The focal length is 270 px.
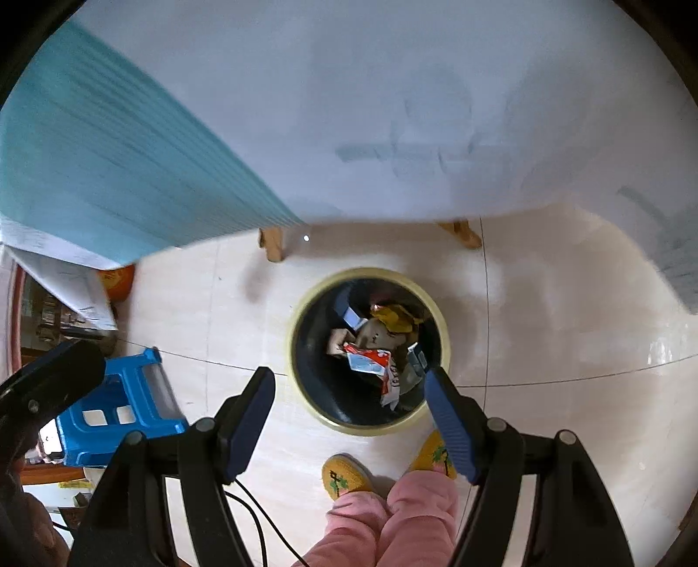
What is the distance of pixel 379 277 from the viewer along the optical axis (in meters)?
0.388

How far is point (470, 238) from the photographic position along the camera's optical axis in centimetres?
49.1

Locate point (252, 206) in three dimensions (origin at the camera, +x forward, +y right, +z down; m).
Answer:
(0.104, -0.042, -0.040)

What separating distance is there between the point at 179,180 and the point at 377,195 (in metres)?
0.076

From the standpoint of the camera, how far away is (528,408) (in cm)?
47.4

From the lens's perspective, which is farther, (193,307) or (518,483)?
(193,307)

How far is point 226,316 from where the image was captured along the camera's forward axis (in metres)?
0.733

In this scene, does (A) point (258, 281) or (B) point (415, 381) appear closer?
(B) point (415, 381)

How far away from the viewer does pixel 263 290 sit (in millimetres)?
705

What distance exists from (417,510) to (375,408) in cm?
21.9

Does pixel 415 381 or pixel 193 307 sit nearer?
pixel 415 381

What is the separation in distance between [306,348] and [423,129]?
397mm

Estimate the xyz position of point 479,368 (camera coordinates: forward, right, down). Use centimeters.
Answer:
(52.4, 28.6, 15.0)

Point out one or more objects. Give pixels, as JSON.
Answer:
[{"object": "teal striped cloth", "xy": [109, 175]}, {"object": "blue plastic stool", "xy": [127, 406]}]

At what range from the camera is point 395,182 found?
0.278 ft

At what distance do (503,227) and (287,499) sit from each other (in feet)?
3.045

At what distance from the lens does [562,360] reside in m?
0.464

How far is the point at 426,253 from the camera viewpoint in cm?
59.3
